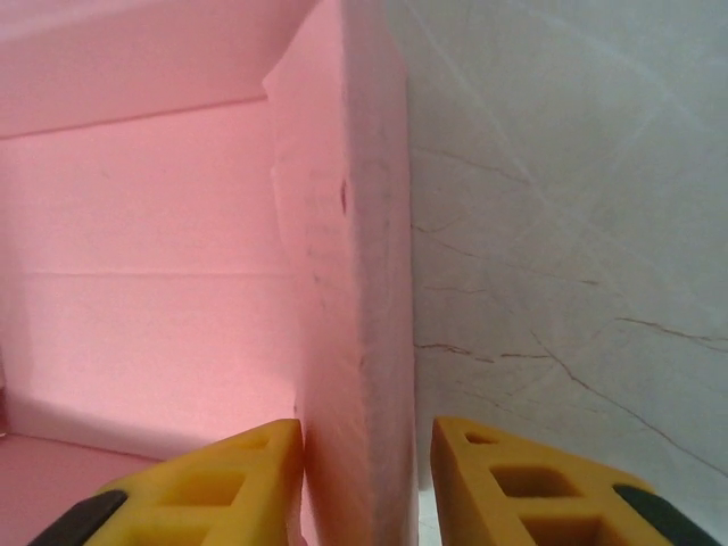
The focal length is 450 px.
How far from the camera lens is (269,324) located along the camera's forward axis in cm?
11.3

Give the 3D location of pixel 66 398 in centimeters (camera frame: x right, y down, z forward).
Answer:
(-9.5, 4.1, 14.4)

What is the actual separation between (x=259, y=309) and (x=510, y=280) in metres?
0.061

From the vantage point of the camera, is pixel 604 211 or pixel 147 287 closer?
pixel 604 211

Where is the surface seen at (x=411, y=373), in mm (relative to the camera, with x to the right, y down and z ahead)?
(11, 21, 96)

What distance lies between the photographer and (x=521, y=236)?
0.090 metres

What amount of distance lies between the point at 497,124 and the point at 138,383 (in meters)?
0.120

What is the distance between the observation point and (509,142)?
88mm

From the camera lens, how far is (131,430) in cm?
13.6

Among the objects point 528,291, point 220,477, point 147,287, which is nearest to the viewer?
point 220,477

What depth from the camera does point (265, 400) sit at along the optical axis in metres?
0.118

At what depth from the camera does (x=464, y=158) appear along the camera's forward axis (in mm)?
91

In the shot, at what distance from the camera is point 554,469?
0.069 meters

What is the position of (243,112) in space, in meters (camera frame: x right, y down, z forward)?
(-0.027, -0.038, 0.104)

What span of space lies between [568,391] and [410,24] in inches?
3.25

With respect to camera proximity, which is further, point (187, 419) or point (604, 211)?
point (187, 419)

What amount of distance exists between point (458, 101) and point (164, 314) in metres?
0.094

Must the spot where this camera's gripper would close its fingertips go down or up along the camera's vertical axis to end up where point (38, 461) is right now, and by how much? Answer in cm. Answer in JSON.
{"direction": "down", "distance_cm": 2.5}

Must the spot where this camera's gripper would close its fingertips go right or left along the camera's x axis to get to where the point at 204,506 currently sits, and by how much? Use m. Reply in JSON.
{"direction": "left", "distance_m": 0.022}

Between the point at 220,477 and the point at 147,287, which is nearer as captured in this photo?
the point at 220,477

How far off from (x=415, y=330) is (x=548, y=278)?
3.1 centimetres

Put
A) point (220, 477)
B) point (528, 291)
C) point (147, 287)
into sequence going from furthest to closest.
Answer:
point (147, 287) > point (528, 291) > point (220, 477)

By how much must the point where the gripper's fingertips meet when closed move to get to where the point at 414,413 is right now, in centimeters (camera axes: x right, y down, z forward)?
(1.2, -0.2, 1.3)

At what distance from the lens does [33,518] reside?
12.0 centimetres

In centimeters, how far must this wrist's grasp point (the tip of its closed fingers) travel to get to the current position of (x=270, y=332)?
3.8

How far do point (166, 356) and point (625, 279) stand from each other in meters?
0.116

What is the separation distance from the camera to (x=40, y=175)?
0.132m
